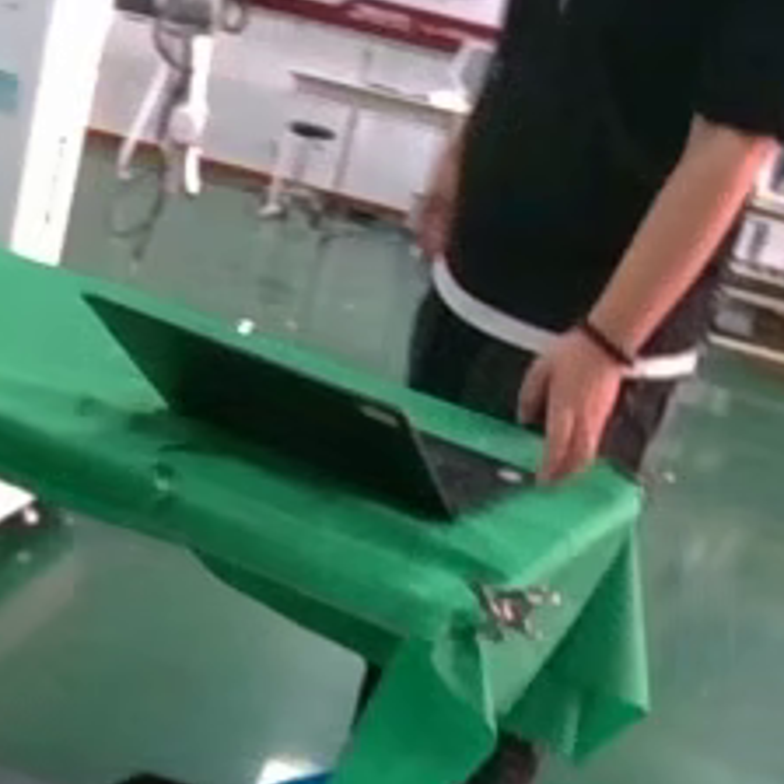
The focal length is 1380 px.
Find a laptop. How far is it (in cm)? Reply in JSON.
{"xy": [348, 435], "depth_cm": 112.0}
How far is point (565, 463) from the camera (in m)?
1.397
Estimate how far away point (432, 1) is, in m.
6.799
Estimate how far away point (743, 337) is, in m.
6.534
